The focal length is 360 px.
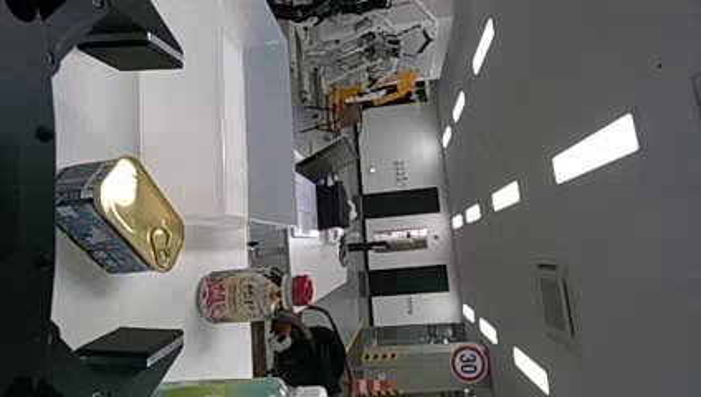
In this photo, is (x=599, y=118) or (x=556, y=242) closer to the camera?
(x=599, y=118)

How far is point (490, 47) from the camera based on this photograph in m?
5.088

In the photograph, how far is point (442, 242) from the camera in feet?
24.109

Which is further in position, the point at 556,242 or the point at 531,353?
the point at 531,353

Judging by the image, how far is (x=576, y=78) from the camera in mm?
3072

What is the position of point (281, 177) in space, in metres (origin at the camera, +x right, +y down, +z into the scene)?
(-0.126, -0.033, 0.614)

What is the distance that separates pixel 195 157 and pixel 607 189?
322.2cm

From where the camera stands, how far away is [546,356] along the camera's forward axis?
4118 millimetres

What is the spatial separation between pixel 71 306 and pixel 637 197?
307.6cm

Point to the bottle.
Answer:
(224, 389)

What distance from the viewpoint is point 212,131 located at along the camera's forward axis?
348 millimetres

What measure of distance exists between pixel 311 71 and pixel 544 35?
2.874 m

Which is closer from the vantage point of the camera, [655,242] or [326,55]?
[655,242]

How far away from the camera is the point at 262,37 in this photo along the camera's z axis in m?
0.622

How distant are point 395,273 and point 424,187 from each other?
1889mm

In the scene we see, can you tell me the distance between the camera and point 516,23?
13.679ft

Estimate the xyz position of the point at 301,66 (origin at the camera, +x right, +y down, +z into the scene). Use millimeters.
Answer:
(-663, -1608, 4425)

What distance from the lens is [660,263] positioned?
2.302 metres
